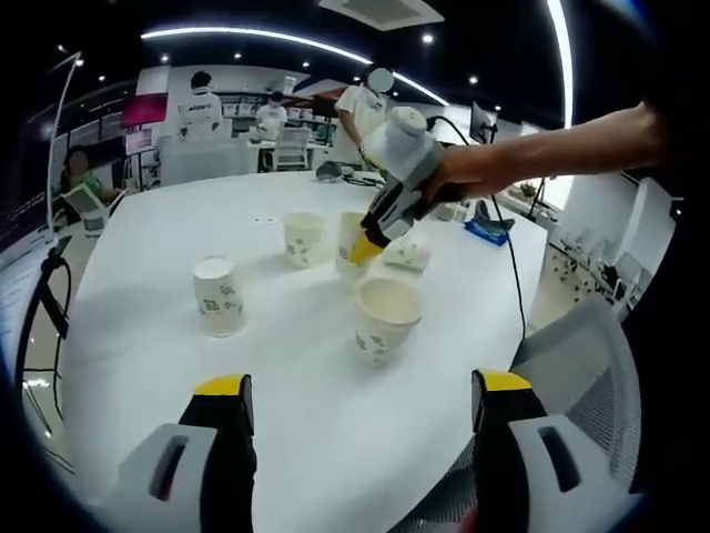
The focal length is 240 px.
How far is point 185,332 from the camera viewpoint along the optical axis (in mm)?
243

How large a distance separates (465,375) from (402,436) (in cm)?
13.2

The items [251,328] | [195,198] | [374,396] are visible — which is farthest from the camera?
[195,198]

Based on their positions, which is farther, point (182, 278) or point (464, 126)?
point (464, 126)

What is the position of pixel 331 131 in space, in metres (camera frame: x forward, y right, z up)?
(3.792, -0.558, 2.499)

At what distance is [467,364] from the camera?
29.4 centimetres

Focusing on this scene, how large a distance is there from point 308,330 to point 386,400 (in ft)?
0.452

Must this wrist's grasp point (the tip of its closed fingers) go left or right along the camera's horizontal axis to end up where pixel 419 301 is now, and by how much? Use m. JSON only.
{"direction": "right", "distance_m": 0.065}

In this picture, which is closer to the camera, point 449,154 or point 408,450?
point 408,450

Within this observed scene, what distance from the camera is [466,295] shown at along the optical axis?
44.5 centimetres

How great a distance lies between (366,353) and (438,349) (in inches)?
4.76

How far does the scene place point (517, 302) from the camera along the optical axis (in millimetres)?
457

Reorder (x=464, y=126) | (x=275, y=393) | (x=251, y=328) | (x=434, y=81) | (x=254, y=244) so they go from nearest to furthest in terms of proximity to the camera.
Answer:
(x=275, y=393) < (x=251, y=328) < (x=254, y=244) < (x=434, y=81) < (x=464, y=126)

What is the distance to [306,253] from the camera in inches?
15.85

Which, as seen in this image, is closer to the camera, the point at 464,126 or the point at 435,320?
the point at 435,320

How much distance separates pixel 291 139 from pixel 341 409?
3.178m

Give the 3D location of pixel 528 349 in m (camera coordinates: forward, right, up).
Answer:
(0.331, 0.307, -0.150)

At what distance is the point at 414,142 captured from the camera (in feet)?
0.683

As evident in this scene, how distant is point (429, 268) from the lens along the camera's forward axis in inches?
20.23

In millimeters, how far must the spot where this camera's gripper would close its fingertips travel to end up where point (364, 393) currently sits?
147

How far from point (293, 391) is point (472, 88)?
19.347 ft

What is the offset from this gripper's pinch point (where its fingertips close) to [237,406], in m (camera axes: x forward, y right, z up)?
(-0.055, -0.045, -0.003)

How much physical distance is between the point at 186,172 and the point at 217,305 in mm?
930

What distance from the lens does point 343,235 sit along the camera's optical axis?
0.329m

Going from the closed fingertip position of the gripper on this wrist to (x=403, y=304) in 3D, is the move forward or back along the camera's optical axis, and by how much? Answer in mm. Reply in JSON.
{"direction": "forward", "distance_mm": 121}

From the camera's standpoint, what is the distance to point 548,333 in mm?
306

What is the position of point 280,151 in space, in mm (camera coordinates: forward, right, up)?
(2621, -1042, 1481)
